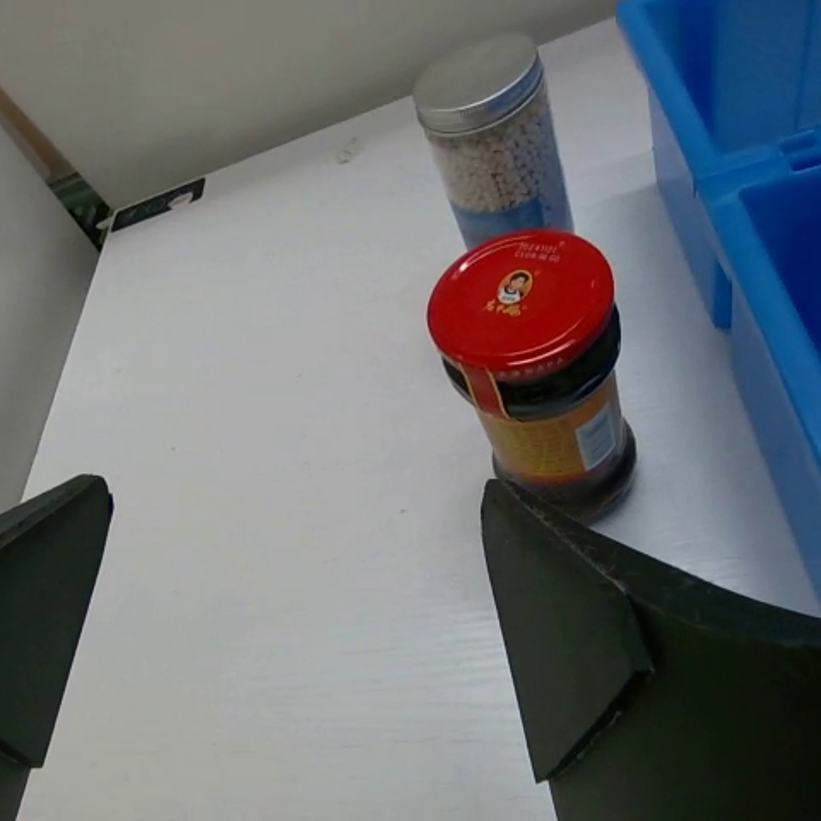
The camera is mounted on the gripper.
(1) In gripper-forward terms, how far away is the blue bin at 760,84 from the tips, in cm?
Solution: 29.5 cm
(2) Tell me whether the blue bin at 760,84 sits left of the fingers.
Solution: no
